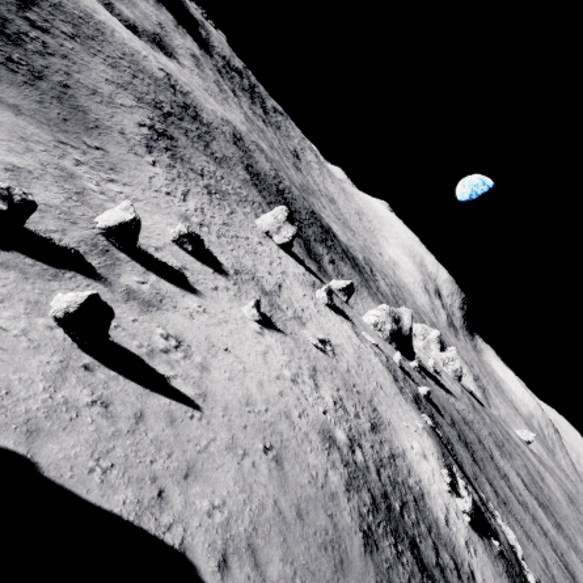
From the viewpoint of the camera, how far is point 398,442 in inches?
1180

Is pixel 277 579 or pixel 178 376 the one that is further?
pixel 178 376

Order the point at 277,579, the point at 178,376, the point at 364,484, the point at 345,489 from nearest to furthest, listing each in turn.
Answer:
1. the point at 277,579
2. the point at 178,376
3. the point at 345,489
4. the point at 364,484

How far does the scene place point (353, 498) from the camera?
1769cm

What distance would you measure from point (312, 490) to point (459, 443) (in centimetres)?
4505

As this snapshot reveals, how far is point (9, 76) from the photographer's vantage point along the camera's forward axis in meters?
31.9

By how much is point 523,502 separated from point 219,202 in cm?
6390

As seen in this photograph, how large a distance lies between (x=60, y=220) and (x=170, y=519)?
15.9 metres

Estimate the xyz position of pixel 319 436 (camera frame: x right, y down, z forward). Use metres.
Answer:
(1.36, 6.55, 19.98)

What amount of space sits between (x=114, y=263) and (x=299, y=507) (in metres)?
13.7

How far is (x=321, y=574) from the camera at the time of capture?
1246 cm

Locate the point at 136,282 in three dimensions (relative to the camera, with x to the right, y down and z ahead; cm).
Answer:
(-724, -55, 2074)

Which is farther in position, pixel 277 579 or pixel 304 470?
pixel 304 470

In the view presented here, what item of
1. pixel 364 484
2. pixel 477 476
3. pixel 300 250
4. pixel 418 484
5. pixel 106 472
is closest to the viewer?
pixel 106 472

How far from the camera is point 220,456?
13141 mm

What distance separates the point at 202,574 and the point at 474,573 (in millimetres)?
21210

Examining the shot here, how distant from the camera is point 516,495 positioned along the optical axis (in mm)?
64607

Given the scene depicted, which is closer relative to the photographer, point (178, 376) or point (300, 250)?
point (178, 376)

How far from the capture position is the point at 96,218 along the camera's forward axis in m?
23.4

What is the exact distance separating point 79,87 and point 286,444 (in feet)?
136

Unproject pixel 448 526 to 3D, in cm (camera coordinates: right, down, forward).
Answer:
(945, 1379, 2570)

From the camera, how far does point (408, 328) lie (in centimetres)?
7336

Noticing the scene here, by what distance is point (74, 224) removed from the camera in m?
21.5
